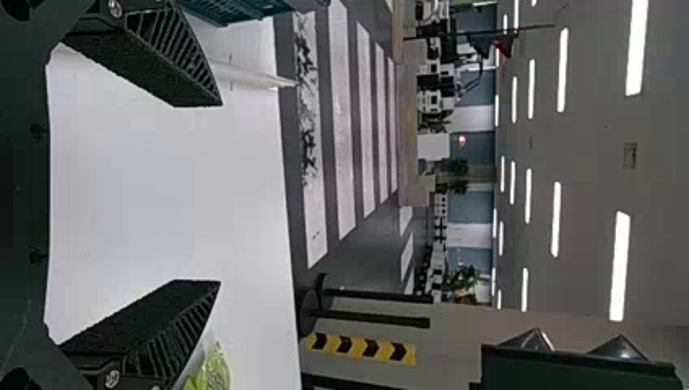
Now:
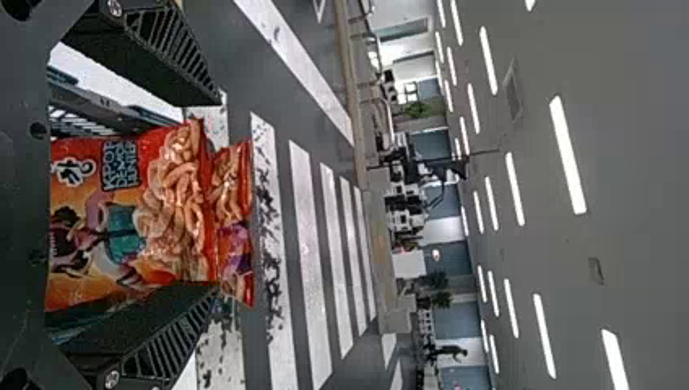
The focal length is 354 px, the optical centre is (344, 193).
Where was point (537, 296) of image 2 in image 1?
[558, 184]
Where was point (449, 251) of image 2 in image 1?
[474, 140]
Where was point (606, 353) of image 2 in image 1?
[615, 233]
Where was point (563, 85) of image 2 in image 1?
out of view
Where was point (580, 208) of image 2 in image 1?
[634, 89]
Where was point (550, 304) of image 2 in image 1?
[569, 190]
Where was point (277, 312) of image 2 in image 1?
[311, 162]
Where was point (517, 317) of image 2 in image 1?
[532, 205]
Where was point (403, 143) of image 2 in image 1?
[445, 15]
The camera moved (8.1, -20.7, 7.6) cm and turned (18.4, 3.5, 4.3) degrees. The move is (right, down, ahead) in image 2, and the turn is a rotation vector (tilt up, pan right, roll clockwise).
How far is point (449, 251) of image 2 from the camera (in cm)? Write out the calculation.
In image 1: (474, 140)
Lens distortion: small
With the camera's turn undone = (474, 140) rotated by (-18.4, -3.5, -4.3) degrees = (450, 246)
Disparity in y = 246 − 251 = -5 px, too small to triangulate
Depth by eye ≈ 1343.8 cm
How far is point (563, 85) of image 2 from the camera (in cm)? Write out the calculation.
In image 1: out of view, so can't triangulate
Depth by eye ≈ 363.6 cm
